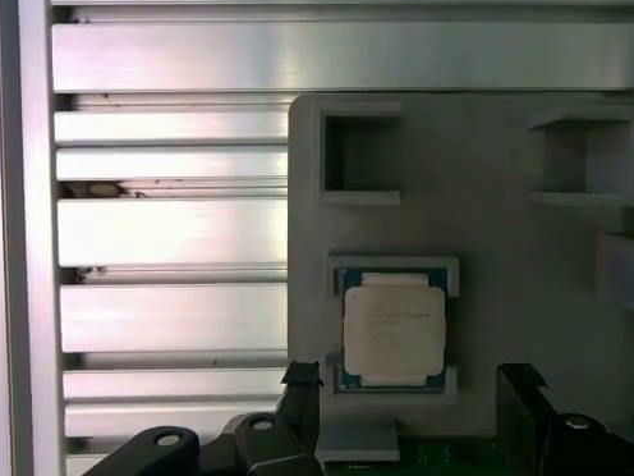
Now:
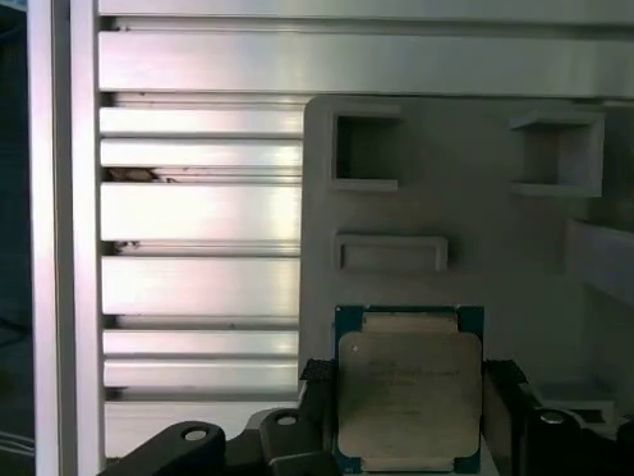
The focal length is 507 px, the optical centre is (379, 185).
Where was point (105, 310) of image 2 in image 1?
[65, 347]
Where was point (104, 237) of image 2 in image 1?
[62, 262]
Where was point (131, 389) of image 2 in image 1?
[97, 439]
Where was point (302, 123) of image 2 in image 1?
[286, 126]
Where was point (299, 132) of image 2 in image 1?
[284, 136]
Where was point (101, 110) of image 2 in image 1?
[56, 115]
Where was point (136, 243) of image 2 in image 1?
[101, 269]
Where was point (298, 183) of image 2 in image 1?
[284, 196]
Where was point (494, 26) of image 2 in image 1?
[509, 9]
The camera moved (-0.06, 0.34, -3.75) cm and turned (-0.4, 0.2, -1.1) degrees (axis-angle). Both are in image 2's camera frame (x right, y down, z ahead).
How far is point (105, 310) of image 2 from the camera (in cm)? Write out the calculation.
Same point in image 1: (65, 347)
Lens distortion: small
With the camera's turn undone = (65, 347) rotated by (0.4, -0.2, 1.1) degrees = (60, 337)
Disparity in x = 60 - 105 = -45 px
Pixels from centre = 60 - 379 = -319 px
Depth = (focal length * move right - pixels from centre * move ahead) / disparity = (507 * (-0.06) - (-319) * (-3.75)) / (-45) = (-30.42 - 1196.25) / (-45) = -1226.67 / (-45) = 27.3 cm
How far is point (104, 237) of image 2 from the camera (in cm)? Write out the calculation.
Same point in image 1: (62, 262)
Lens distortion: small
With the camera's turn undone = (62, 262) rotated by (0.4, -0.2, 1.1) degrees = (58, 252)
Disparity in x = 58 - 104 = -46 px
Pixels from centre = 58 - 379 = -321 px
Depth = (focal length * move right - pixels from centre * move ahead) / disparity = (507 * (-0.06) - (-321) * (-3.75)) / (-46) = (-30.42 - 1203.75) / (-46) = -1234.17 / (-46) = 26.8 cm
